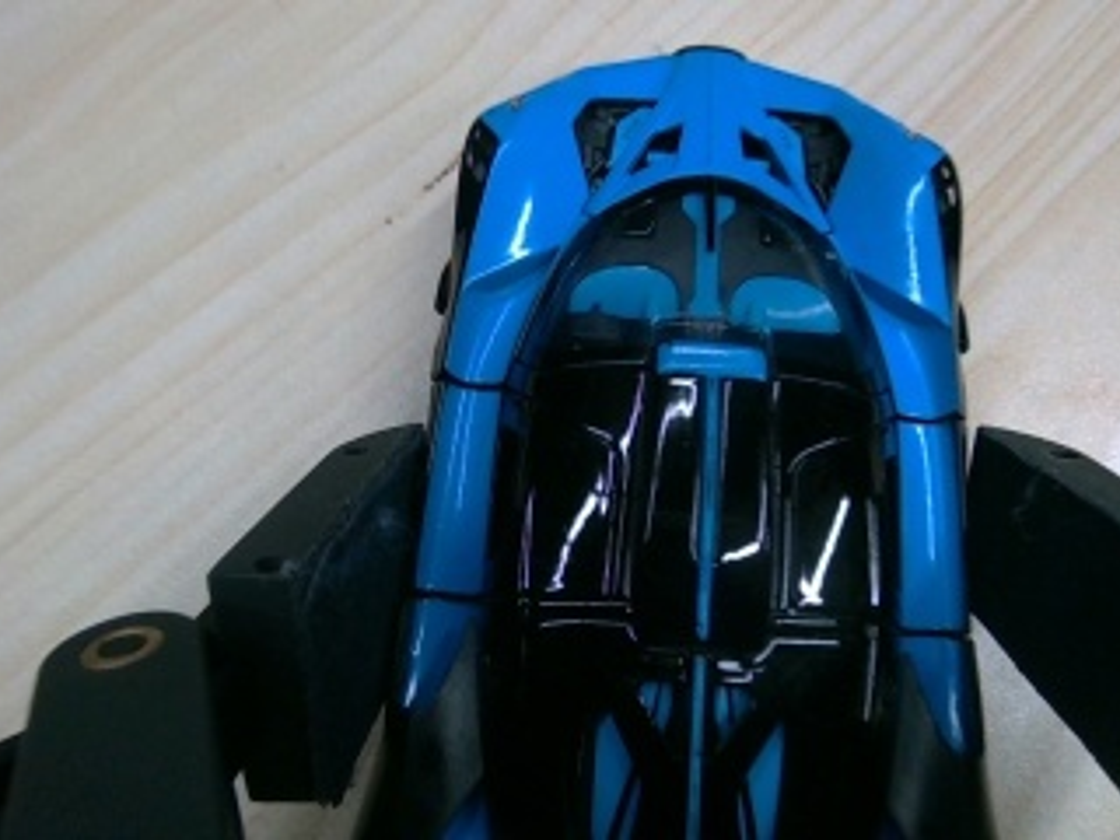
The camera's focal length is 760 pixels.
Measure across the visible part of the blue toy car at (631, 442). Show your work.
Real size ≈ 5.8 cm
Edges: (432, 442), (964, 442)
Size in pixels = 964 − 432 = 532 px
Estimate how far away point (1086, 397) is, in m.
0.117
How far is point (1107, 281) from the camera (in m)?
0.123
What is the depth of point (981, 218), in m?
0.127
